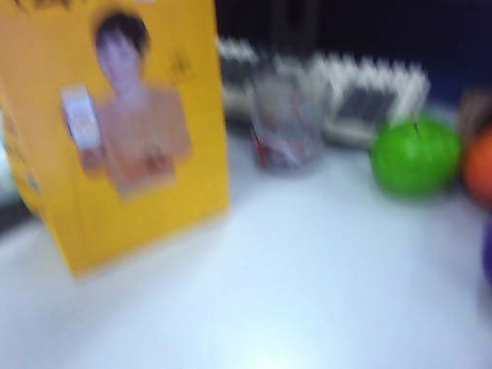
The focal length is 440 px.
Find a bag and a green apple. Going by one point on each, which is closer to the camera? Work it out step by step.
Bag: pixel (106, 82), depth ≈ 28.1 cm
Green apple: pixel (417, 153), depth ≈ 39.0 cm
Depths: 28.1 < 39.0
Closer to the camera: bag
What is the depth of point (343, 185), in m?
0.455
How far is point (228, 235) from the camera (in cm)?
39.4
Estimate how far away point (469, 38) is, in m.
0.538
